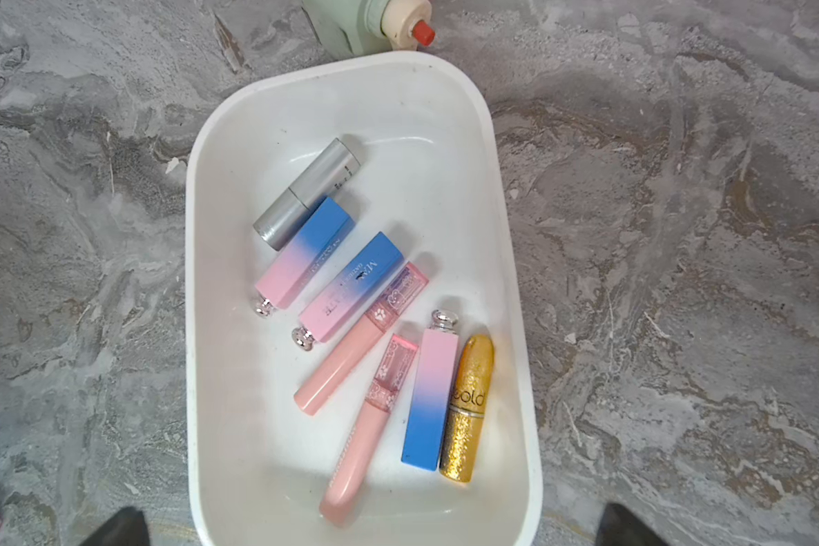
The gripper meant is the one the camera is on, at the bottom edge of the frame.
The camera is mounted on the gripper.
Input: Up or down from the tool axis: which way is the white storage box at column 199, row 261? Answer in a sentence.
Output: Shift down.
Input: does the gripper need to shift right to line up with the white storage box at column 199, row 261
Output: no
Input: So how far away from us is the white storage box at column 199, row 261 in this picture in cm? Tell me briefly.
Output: Roughly 25.2 cm.
